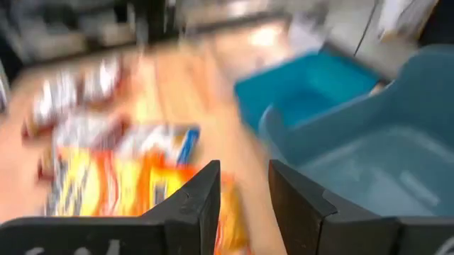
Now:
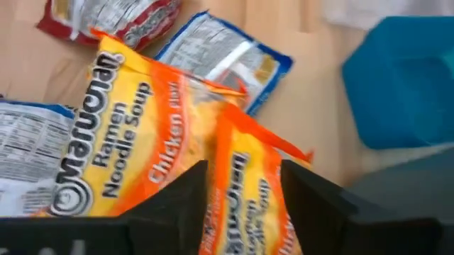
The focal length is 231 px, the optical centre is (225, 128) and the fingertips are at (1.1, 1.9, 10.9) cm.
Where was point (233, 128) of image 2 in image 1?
[150, 166]
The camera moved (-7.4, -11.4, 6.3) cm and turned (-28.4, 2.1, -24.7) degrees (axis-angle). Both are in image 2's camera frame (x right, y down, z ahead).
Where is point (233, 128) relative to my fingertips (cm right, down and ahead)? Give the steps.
Match in image 1: (150, 166)
Lens distortion: small
Corrected for the turn = (150, 166) rotated by (28.4, -2.1, 24.7) degrees = (151, 10)
Disparity in y = 10 − 128 = -118 px
Pixels from centre = 10 − 128 = -118 px
Depth = (focal length × move down − pixels from centre × move ahead) / disparity = (231 × (-11.4) − (-118) × 6.3) / (-118) = (-2633.4 − (-743.4)) / (-118) = -1890 / (-118) = 16.0 cm
Right of the camera = (x − centre x) × depth / focal length = (233 − 225) × 16.0 / 231 = 0.6 cm
Down from the camera = (y − centre y) × depth / focal length = (128 − 128) × 16.0 / 231 = 0.0 cm
From the fingertips = (right, down, depth) − fingertips = (0.6, 0.0, 16.0) − (1.1, 1.9, 10.9) = (-0.5, -1.9, 5.1) cm
Between the fingers? no
